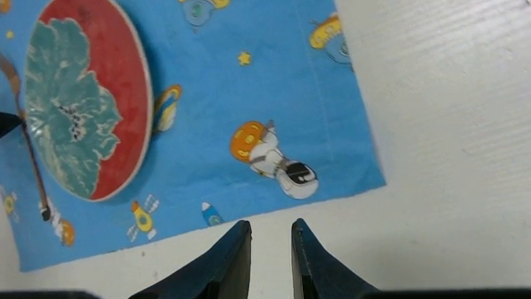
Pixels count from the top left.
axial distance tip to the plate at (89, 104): 0.24 meters.
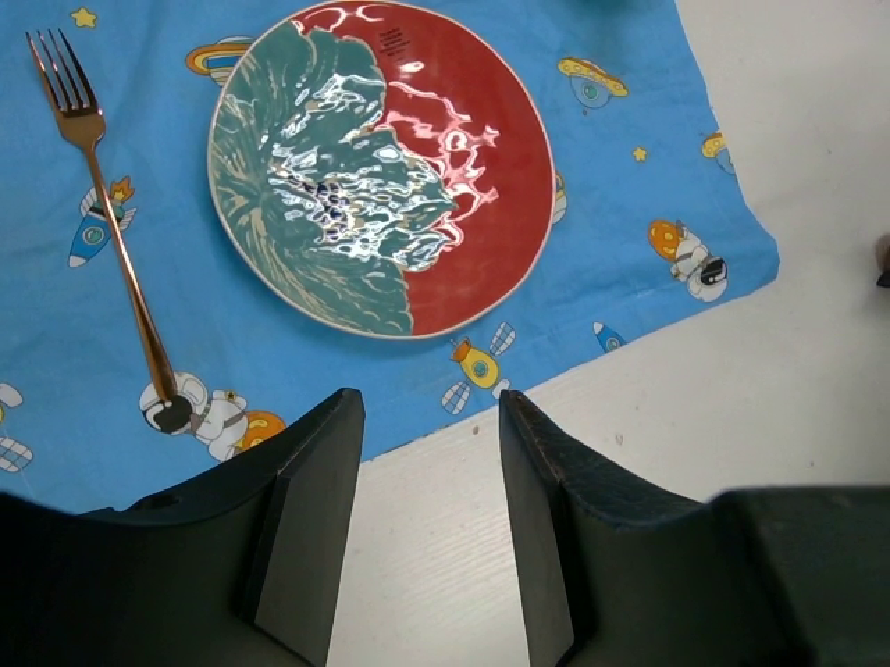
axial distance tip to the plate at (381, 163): 0.23 meters.
